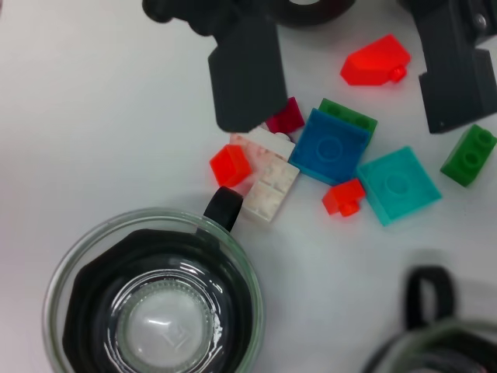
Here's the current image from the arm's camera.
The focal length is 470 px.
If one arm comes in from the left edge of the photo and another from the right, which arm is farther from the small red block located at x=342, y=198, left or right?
left
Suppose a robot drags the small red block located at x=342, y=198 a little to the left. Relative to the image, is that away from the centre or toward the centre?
toward the centre
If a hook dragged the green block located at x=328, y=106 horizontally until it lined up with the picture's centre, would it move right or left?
left
